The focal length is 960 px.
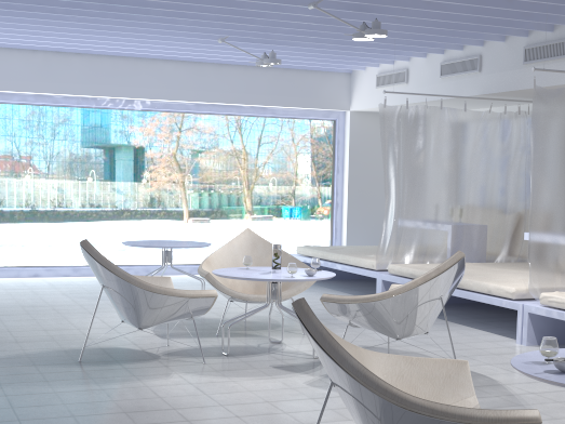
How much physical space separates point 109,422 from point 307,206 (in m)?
9.29

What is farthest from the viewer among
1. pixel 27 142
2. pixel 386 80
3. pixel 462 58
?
pixel 27 142

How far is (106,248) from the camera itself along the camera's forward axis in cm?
1256

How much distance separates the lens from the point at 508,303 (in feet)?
23.1

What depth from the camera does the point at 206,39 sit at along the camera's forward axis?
9268mm

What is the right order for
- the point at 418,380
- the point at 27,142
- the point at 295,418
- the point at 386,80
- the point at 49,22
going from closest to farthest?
the point at 418,380 < the point at 295,418 < the point at 49,22 < the point at 386,80 < the point at 27,142

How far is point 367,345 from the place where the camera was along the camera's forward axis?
671 centimetres

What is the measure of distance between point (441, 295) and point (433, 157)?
3548mm

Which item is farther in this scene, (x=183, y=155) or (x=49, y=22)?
(x=183, y=155)

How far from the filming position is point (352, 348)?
3598mm

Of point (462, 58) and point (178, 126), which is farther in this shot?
point (178, 126)

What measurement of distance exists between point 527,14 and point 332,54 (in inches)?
112

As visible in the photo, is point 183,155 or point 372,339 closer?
point 372,339

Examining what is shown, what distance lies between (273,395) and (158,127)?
26.6ft

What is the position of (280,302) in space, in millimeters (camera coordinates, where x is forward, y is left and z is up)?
(6359, 14, -602)

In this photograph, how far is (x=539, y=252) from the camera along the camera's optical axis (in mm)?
6930

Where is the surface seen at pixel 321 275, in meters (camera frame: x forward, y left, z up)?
(6.26, -0.26, -0.42)

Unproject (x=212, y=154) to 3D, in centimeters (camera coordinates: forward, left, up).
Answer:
(1305, 95, 78)

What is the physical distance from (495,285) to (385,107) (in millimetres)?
2331

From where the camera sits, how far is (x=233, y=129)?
13155 mm

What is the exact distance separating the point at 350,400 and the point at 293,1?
15.6ft

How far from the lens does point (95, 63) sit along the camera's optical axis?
419 inches

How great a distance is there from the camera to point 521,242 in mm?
9469
